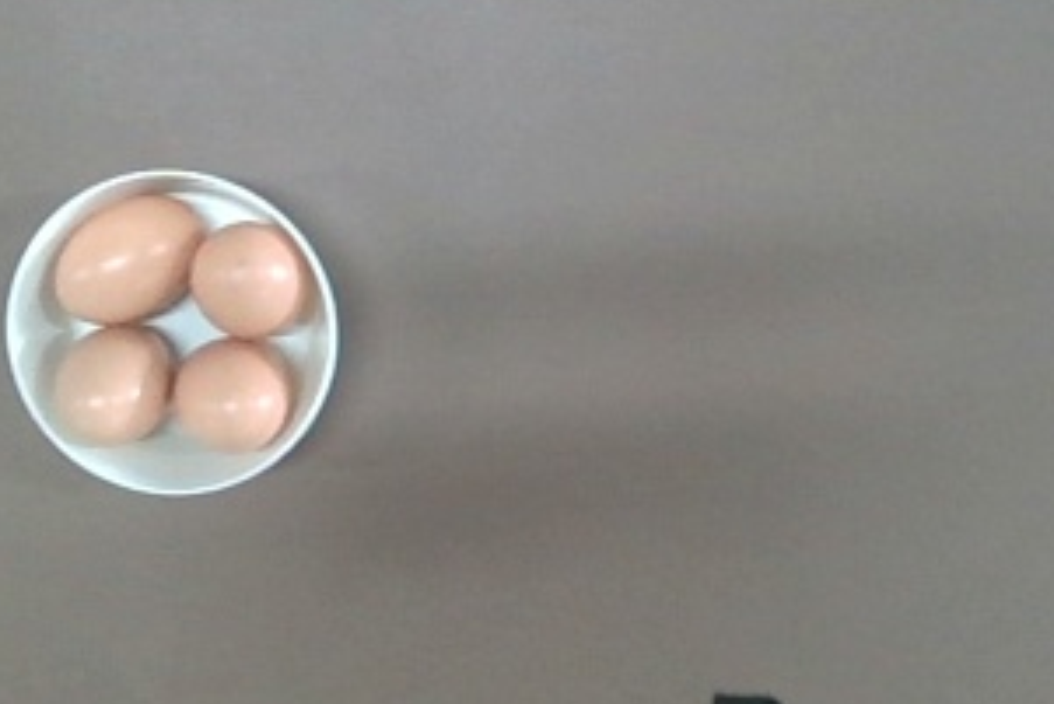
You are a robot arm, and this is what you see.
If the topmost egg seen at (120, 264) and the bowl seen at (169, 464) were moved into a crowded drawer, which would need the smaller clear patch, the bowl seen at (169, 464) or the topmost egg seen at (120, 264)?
the topmost egg
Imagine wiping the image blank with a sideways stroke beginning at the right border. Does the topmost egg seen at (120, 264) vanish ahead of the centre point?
no
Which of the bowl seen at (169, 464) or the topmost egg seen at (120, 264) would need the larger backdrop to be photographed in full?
the bowl
